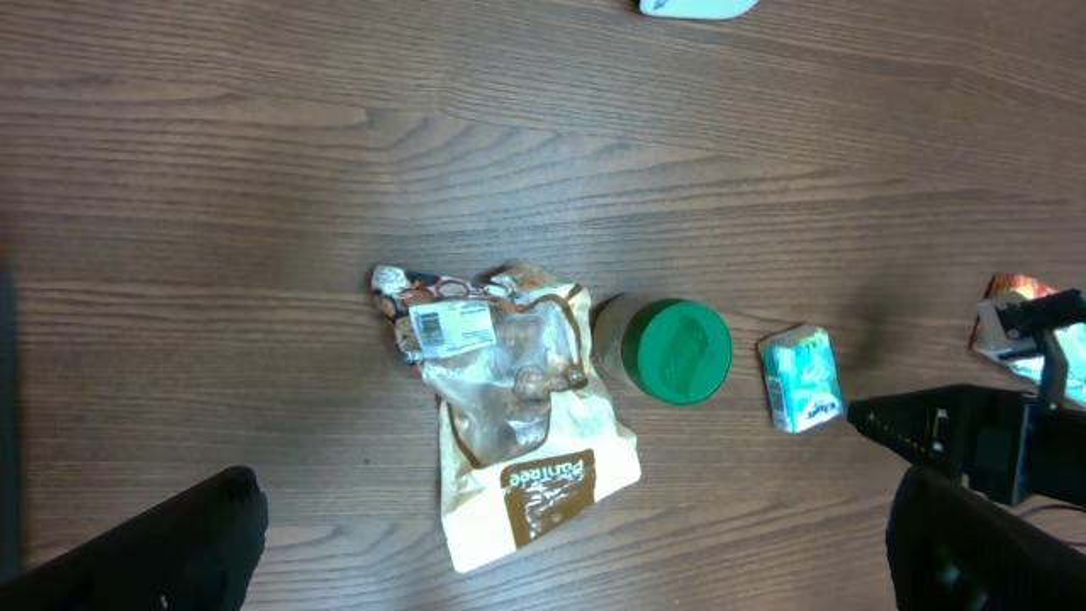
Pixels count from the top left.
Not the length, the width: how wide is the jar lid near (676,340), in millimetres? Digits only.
71

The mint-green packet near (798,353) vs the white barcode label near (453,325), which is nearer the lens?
white barcode label

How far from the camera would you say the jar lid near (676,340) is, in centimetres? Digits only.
34.1

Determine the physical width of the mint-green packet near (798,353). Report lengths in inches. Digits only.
2.2

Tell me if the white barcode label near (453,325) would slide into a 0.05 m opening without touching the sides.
Yes

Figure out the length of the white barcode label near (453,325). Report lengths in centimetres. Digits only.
4.8

